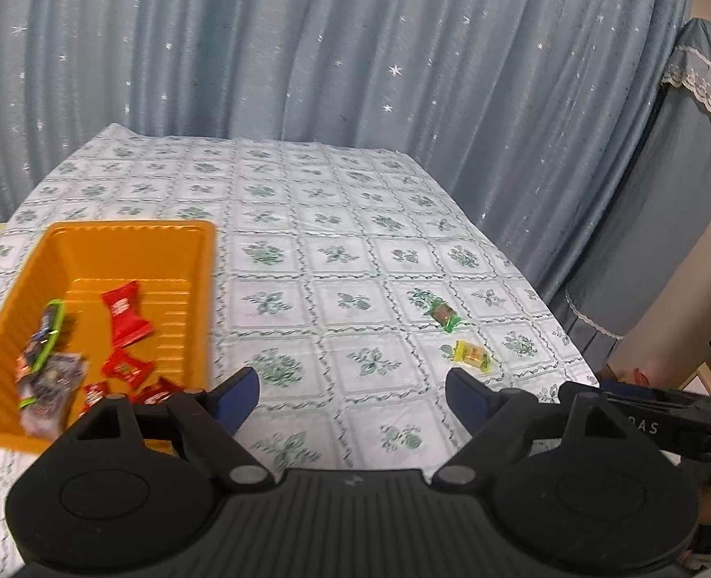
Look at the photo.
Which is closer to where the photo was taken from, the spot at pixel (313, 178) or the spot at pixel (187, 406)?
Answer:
the spot at pixel (187, 406)
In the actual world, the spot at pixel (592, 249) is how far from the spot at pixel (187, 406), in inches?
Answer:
59.9 in
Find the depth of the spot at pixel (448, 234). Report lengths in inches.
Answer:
23.4 in
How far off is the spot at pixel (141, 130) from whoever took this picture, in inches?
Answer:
27.5 in
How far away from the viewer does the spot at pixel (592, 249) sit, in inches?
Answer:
47.6 in
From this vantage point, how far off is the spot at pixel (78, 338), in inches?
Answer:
11.1 in
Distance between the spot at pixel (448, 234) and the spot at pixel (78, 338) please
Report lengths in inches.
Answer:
22.1 in
